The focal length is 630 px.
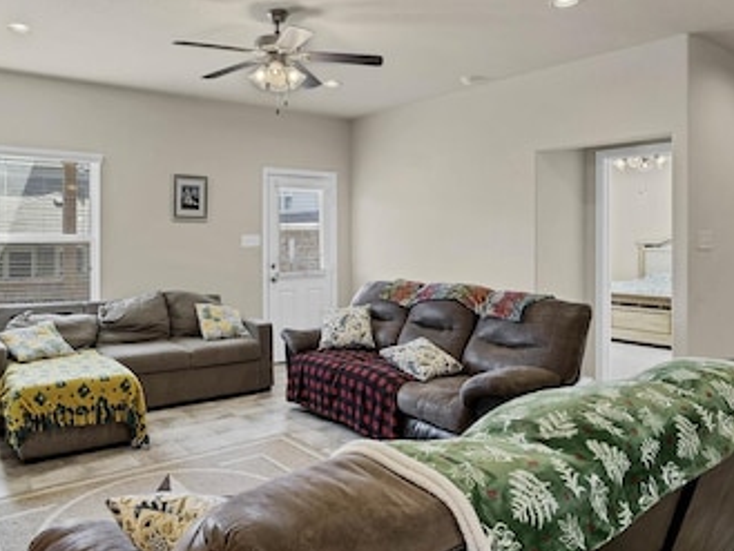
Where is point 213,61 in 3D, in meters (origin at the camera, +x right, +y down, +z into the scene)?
(-1.21, -1.69, 4.72)

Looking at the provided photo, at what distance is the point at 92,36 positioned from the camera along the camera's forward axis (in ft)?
13.4

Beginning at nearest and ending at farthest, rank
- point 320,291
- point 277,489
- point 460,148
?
point 277,489
point 460,148
point 320,291

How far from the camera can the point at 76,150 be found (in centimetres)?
540

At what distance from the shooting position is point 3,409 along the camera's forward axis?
3.95 m

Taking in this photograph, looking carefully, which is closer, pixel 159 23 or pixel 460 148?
pixel 159 23

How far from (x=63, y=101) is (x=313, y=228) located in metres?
2.91

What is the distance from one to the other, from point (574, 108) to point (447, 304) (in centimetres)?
191

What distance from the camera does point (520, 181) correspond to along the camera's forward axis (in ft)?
17.6

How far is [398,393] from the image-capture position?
396cm

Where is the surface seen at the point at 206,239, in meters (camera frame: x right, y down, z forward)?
(-1.63, -0.38, 6.23)

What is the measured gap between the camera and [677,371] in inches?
69.3

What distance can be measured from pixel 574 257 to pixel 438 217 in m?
1.35

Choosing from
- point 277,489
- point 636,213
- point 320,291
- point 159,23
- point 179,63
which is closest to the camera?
point 277,489

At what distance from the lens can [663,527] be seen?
160 centimetres

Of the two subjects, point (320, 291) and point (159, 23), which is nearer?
point (159, 23)

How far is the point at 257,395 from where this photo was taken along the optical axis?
17.7 feet

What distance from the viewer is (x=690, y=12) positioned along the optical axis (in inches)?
149

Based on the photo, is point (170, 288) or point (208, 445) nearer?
point (208, 445)

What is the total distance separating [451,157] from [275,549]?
550cm

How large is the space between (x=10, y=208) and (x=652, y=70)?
5197 mm

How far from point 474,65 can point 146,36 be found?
2540 mm

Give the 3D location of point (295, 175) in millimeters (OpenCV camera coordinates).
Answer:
(-804, -1136, 6859)
